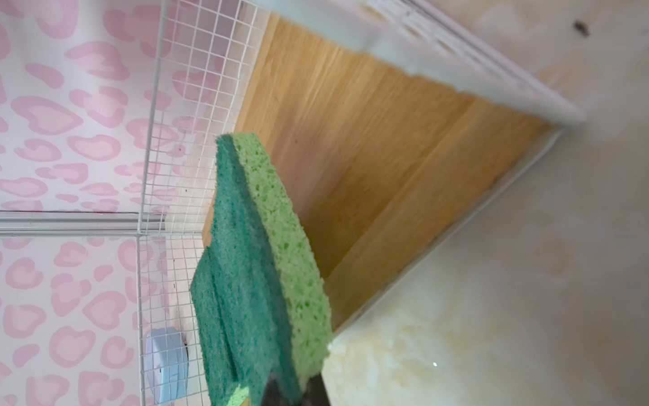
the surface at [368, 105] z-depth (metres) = 0.14
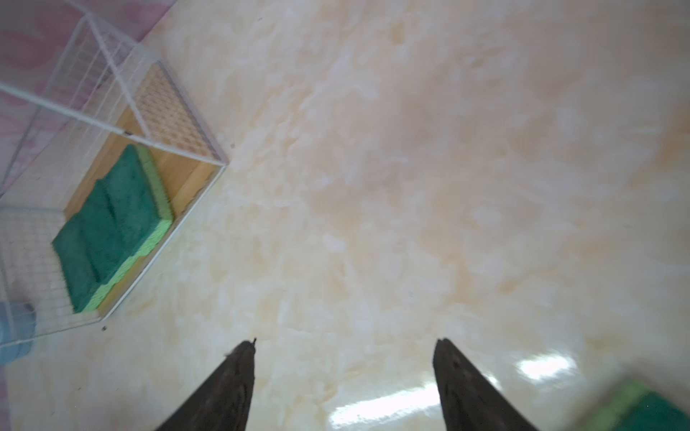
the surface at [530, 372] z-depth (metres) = 0.17
